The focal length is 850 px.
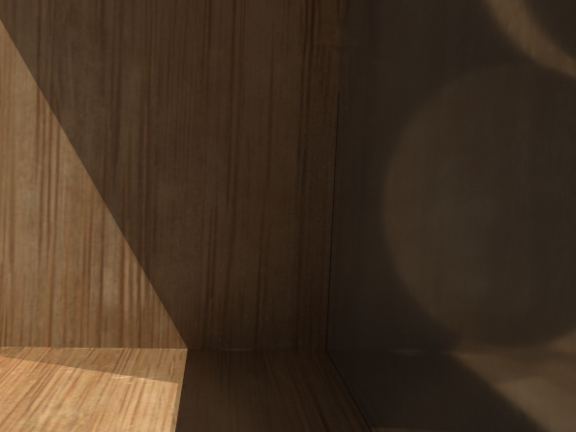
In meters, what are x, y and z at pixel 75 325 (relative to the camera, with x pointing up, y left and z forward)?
(-0.08, 0.15, 0.62)

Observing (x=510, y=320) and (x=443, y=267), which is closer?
(x=510, y=320)

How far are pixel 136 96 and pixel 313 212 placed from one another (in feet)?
0.49

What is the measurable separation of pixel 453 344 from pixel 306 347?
341 millimetres

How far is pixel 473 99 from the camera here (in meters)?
0.29

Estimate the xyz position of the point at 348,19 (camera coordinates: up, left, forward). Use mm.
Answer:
(137, -43, 588)

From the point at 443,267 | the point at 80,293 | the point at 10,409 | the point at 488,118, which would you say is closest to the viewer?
the point at 488,118

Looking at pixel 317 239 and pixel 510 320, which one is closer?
pixel 510 320

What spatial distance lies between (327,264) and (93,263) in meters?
0.17

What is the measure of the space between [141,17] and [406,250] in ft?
1.03

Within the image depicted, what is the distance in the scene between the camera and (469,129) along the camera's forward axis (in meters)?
0.29

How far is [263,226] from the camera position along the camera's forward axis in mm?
627

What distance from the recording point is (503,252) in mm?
252

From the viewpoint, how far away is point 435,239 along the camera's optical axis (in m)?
0.33

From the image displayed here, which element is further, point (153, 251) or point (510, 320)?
point (153, 251)

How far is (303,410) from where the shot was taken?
1.59 ft

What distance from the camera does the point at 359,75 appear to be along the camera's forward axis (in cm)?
53

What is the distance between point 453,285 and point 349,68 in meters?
0.30

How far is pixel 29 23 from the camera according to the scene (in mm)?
604

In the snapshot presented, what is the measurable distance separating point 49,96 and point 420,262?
1.15 ft

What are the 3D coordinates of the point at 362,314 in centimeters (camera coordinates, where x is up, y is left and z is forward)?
(-6, -4, 49)

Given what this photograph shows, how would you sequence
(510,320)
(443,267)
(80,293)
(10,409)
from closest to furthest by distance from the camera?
(510,320) < (443,267) < (10,409) < (80,293)

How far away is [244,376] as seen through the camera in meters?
0.56
